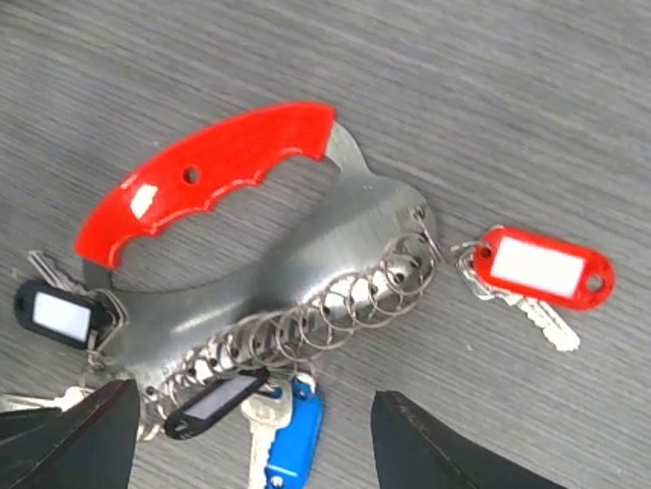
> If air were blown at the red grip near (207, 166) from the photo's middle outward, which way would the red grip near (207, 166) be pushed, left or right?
Left.
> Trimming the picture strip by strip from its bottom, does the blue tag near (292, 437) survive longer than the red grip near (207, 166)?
No.
